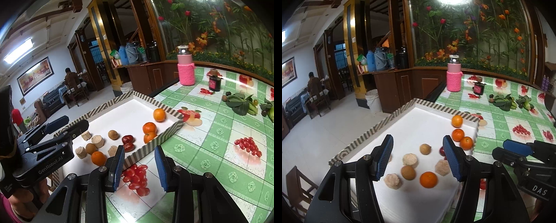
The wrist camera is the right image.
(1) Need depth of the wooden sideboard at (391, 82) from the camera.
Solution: 1.445 m
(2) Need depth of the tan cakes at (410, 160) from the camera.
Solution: 0.187 m
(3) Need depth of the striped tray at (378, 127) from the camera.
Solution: 0.251 m
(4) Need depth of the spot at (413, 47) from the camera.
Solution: 1.270 m
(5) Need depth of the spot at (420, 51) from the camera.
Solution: 1.316 m
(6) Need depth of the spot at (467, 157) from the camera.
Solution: 0.075 m
